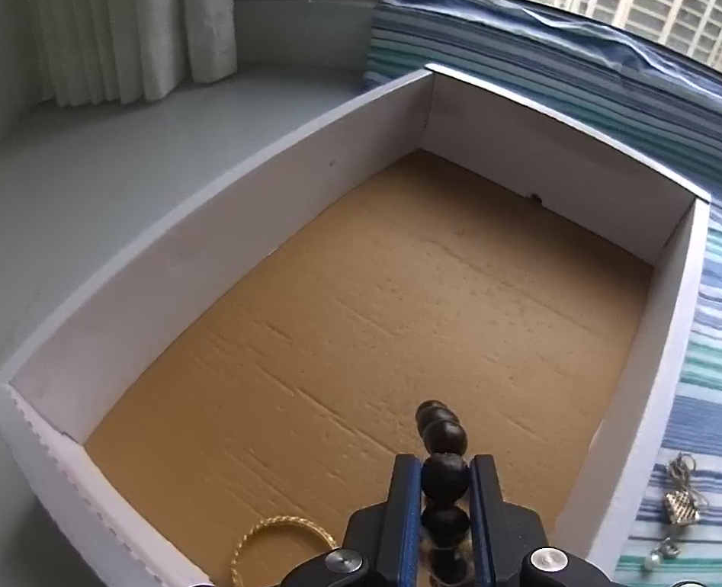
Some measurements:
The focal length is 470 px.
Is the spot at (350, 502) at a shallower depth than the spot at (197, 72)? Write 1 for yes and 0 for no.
1
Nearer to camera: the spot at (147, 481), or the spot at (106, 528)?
The spot at (106, 528)
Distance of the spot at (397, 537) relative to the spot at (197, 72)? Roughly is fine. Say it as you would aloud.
Seven hundred eight millimetres
